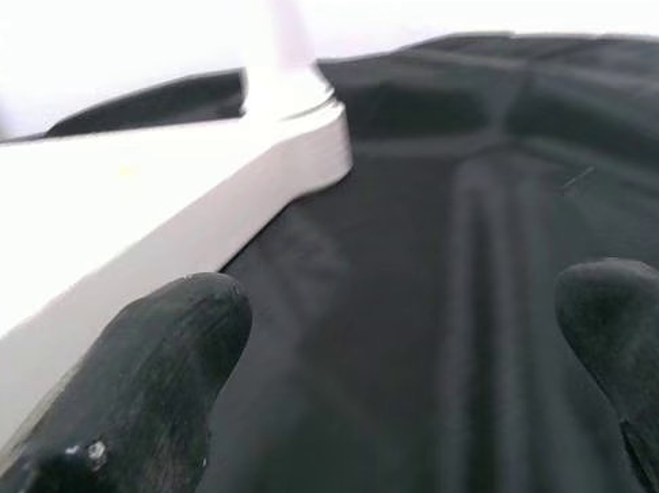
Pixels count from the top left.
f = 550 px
depth of the point at (591,216)
I need it in cm.
Answer: 24.6 centimetres.
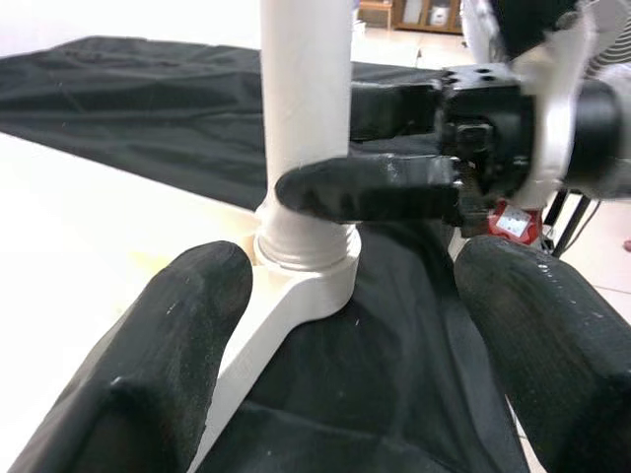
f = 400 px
depth of the point at (402,332)
I need it in cm.
Answer: 19.4 centimetres.
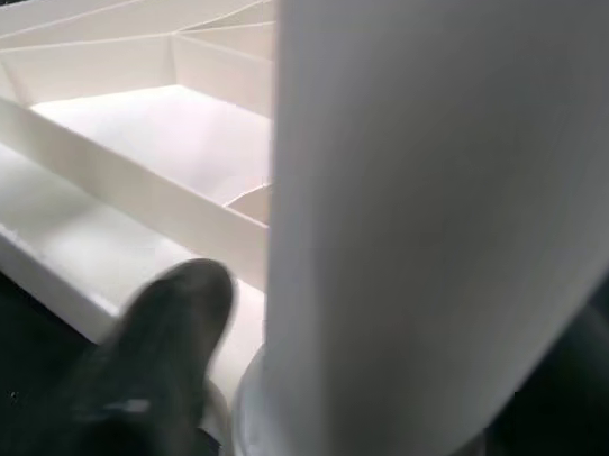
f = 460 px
depth of the point at (299,428)
I need it in cm.
Answer: 6.5 centimetres.
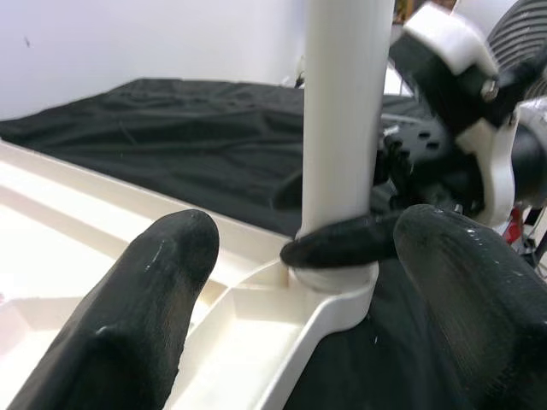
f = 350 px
depth of the point at (213,153)
I need it in cm.
Answer: 43.0 centimetres.
